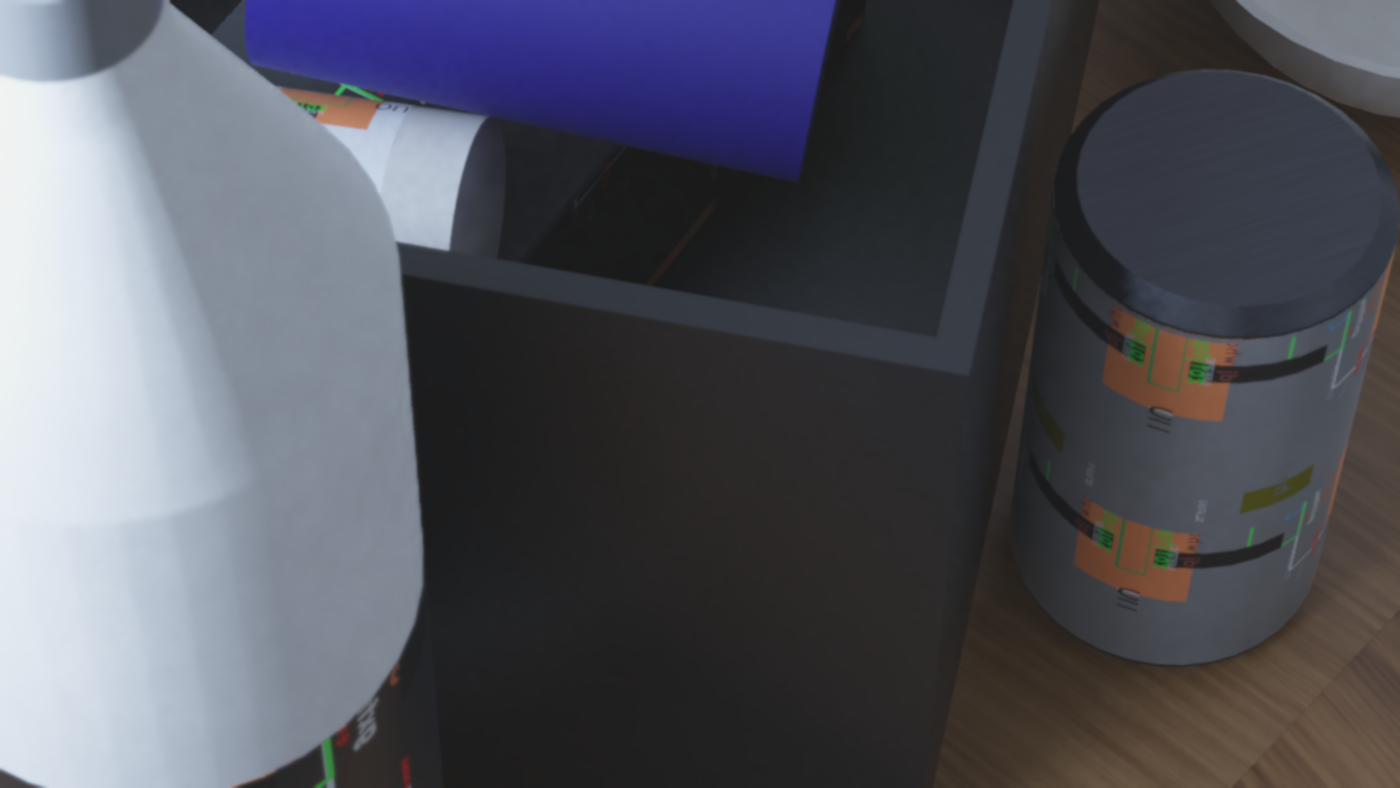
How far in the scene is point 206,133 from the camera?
546mm

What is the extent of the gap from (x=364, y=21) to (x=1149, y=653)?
213 millimetres

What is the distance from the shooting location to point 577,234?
820mm

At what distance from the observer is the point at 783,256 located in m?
0.882

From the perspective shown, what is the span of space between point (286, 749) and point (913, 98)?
1.101 feet

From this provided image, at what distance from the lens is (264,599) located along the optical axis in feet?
1.927

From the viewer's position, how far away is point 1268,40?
878 millimetres

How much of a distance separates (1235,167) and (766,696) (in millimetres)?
135

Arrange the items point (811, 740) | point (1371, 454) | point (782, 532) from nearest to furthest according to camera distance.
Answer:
1. point (782, 532)
2. point (811, 740)
3. point (1371, 454)

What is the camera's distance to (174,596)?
0.577 meters

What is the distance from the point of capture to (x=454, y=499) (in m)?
0.717

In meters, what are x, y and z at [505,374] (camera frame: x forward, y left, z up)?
(0.682, 0.034, 0.003)

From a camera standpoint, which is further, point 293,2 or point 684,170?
point 684,170

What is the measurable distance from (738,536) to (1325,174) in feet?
0.447

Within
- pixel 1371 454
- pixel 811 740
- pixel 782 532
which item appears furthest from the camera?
pixel 1371 454

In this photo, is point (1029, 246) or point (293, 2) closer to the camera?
point (293, 2)

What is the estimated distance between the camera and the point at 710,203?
886mm

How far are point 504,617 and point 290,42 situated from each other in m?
0.118

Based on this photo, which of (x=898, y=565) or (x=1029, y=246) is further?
(x=1029, y=246)

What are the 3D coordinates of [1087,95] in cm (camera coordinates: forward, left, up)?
(91.6, -9.1, 7.0)

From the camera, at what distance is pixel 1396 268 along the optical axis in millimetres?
886

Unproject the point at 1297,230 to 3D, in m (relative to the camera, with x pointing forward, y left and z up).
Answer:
(0.735, -0.113, 0.031)

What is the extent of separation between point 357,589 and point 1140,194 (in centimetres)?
20.3
